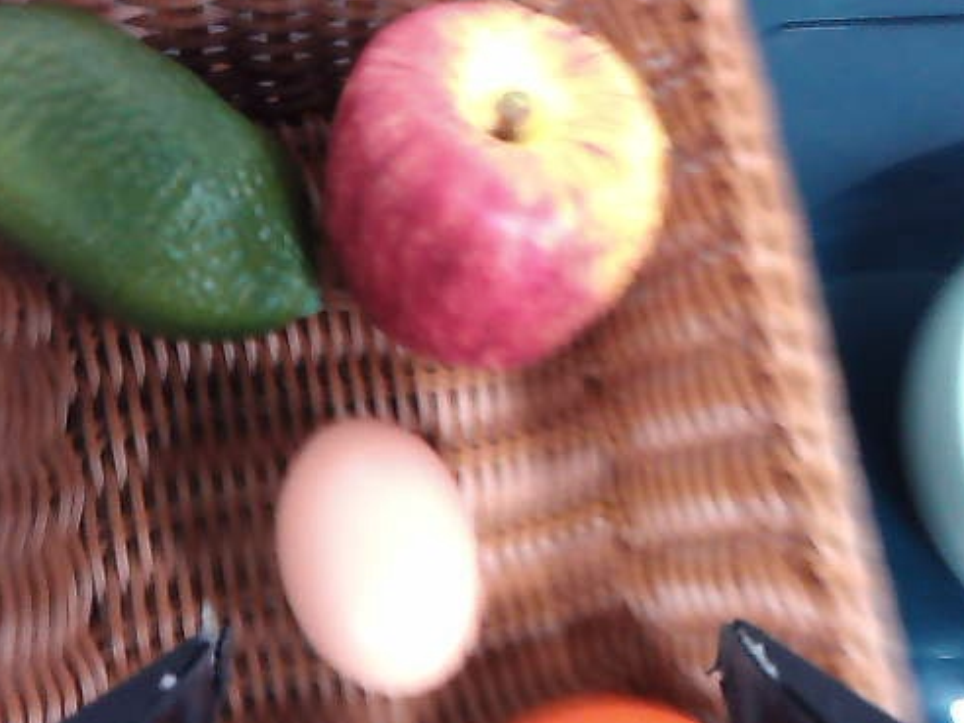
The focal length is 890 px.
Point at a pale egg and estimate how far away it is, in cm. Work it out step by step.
Pixel: (373, 526)
Edges: (378, 422), (378, 690)
Size in the image = 690 - 422 = 268 px
Real size: about 5.7 cm
Distance = focal length * real size / size in the image = 890 * 5.7 / 268 = 18.9 cm
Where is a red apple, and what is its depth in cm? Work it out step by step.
Pixel: (500, 149)
Edges: (440, 357), (544, 16)
Size in the image = sqrt((544 - 440)^2 + (357 - 16)^2) = 357 px
Real size: about 7.2 cm
Distance = focal length * real size / size in the image = 890 * 7.2 / 357 = 17.9 cm
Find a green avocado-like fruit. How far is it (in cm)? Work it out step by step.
Pixel: (77, 140)
Edges: (57, 269), (197, 77)
Size in the image = sqrt((197 - 57)^2 + (269 - 77)^2) = 238 px
Real size: about 4.6 cm
Distance = focal length * real size / size in the image = 890 * 4.6 / 238 = 17.2 cm
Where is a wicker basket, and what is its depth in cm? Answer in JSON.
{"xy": [59, 477], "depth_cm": 20.0}
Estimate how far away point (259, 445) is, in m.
0.22
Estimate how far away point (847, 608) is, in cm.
18.8
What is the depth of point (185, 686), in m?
0.11
